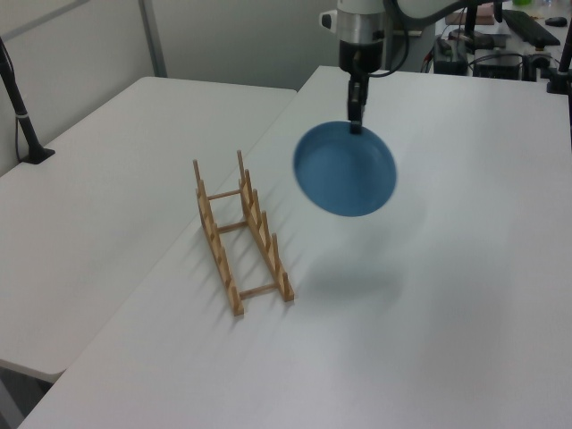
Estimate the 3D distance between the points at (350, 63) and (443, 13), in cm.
19.4
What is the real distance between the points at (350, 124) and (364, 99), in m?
0.062
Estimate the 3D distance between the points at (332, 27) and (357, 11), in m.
0.078
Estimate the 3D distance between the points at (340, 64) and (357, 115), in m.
0.096
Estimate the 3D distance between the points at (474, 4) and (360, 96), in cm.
25.7
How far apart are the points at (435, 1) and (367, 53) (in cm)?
17.5
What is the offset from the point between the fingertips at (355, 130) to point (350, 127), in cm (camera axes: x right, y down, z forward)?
-1.0, -0.5, -1.3
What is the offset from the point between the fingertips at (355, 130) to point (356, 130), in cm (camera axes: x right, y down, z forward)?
-0.1, 0.3, -1.9
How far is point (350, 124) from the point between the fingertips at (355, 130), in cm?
2.2
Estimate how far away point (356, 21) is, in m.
0.880
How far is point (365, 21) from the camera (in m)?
0.878
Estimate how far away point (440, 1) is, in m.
0.759
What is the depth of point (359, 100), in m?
0.941
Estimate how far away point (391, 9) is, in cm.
78.8
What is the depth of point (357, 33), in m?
0.891
